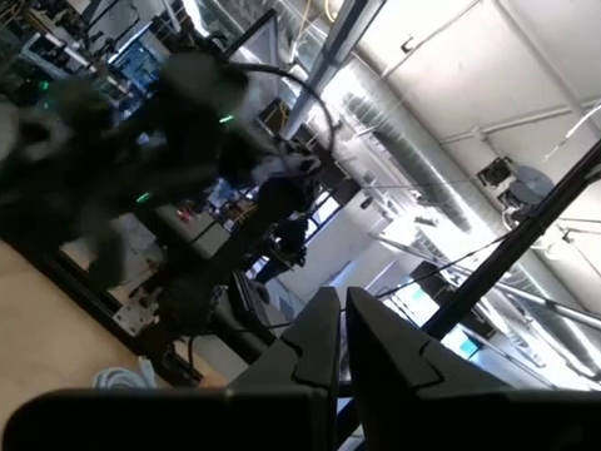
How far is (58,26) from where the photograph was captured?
4091 mm

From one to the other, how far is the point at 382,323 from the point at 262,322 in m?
1.06

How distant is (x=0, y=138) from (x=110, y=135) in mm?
3815

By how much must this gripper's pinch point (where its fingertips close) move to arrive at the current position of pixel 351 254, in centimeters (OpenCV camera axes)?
(61.0, 34.2, 485.8)

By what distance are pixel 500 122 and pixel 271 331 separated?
2.87 m

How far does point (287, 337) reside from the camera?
75 millimetres

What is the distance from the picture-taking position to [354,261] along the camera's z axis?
496.1 centimetres

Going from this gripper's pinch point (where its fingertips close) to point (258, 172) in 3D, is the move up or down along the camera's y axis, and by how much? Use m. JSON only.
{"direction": "up", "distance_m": 0.073}

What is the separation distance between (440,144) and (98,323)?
4.02 m

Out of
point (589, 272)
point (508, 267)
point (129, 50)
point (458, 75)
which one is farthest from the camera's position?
point (129, 50)

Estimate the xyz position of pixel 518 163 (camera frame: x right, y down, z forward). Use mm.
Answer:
(1834, -519, 3381)

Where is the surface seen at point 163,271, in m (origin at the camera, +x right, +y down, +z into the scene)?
(-0.333, 0.111, 0.984)

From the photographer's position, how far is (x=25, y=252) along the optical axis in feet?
2.17

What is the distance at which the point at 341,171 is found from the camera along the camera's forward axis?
16.692 feet

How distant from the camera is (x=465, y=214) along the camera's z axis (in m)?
4.21

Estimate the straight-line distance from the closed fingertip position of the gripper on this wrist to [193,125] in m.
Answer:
0.23

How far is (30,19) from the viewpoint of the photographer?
12.583 feet

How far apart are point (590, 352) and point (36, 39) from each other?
6486 millimetres

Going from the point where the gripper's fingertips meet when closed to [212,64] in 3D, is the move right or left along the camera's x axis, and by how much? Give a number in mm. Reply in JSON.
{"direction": "left", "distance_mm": 81}

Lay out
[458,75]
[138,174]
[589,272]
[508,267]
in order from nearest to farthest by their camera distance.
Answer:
[138,174], [508,267], [458,75], [589,272]

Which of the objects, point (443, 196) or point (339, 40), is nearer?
point (339, 40)

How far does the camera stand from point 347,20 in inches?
115.91

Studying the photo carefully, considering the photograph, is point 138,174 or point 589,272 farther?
point 589,272

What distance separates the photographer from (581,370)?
14.502 feet

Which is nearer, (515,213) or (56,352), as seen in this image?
(56,352)

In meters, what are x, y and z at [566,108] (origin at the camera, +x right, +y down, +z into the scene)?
(1.698, -0.747, 2.563)

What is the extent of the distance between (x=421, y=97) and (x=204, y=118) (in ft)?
12.70
